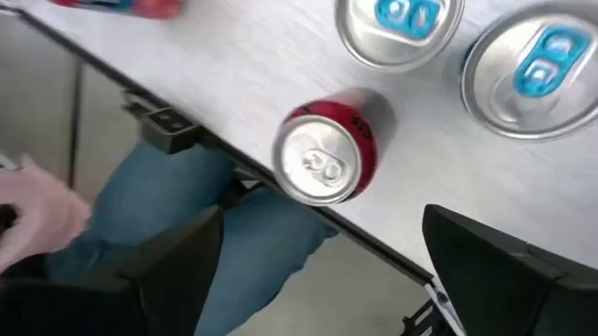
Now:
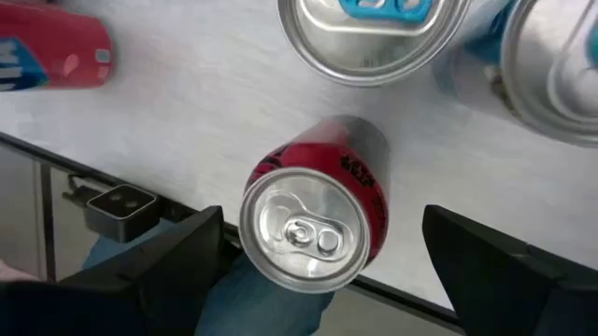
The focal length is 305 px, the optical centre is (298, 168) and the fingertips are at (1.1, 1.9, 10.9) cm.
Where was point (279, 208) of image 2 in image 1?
[303, 142]
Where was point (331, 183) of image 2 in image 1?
[343, 133]
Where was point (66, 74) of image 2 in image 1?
[148, 5]
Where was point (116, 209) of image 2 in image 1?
[166, 126]
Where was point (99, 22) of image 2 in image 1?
out of view
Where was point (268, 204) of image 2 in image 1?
[296, 138]
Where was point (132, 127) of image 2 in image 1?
[186, 61]
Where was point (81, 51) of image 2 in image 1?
out of view
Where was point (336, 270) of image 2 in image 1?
[331, 193]
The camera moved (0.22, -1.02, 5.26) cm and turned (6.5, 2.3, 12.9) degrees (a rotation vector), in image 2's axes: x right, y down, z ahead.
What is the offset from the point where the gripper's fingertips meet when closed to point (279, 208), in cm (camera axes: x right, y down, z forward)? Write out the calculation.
In image 1: (303, 142)
Lens distortion: small
With the camera's turn undone = (303, 142) rotated by (-6.5, -2.3, -12.9) degrees = (289, 177)
Parallax in y = 177 - 208 = -31 px
Pixels from centre = 177 - 168 = 9 px
Depth = (focal length * move down - pixels from centre * move ahead) / parallax = (305 * (-1.02) - 9 * 5.26) / (-31) = (-311.1 - 47.34) / (-31) = -358.44 / (-31) = 11.6 cm
Right of the camera = (x - centre x) * depth / focal length = (279 - 298) * 11.6 / 305 = -0.7 cm
Down from the camera = (y - centre y) * depth / focal length = (208 - 168) * 11.6 / 305 = 1.5 cm
From the fingertips = (right, down, depth) - fingertips = (-0.7, 1.5, 11.6) - (1.1, 1.9, 10.9) = (-1.8, -0.4, 0.7) cm
Is that point where the fingertips would close? maybe
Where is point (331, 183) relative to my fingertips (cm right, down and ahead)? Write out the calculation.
In image 1: (343, 133)
Lens distortion: small
With the camera's turn undone = (343, 133) rotated by (-6.5, -2.3, -12.9) degrees = (325, 160)
Parallax in y = 160 - 183 = -23 px
Pixels from centre = 160 - 168 = -8 px
Depth = (focal length * move down - pixels from centre * move ahead) / parallax = (305 * (-1.02) - (-8) * 5.26) / (-23) = (-311.1 - (-42.08)) / (-23) = -269.02 / (-23) = 11.7 cm
Right of the camera = (x - centre x) * depth / focal length = (331 - 298) * 11.7 / 305 = 1.3 cm
Down from the camera = (y - centre y) * depth / focal length = (183 - 168) * 11.7 / 305 = 0.6 cm
From the fingertips = (right, down, depth) - fingertips = (1.3, 0.6, 11.7) - (1.1, 1.9, 10.9) = (0.2, -1.3, 0.8) cm
Is that point where the fingertips would close? maybe
